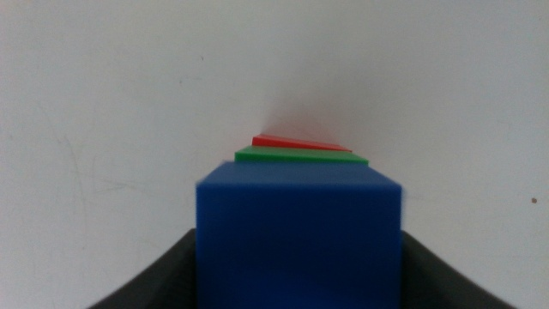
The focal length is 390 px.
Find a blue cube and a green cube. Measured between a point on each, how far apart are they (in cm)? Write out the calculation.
Blue cube: pixel (299, 232), depth ≈ 9.8 cm
Green cube: pixel (300, 156), depth ≈ 16.8 cm
Difference in the image plane ≈ 2.0 cm
Depth difference = 16.8 - 9.8 = 7.0 cm
Distance = √(difference in the image plane² + depth difference²) = √(2.0² + 7.0²) = 7.3 cm
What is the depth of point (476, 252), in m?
0.241
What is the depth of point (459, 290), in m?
0.082
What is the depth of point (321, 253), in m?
0.099
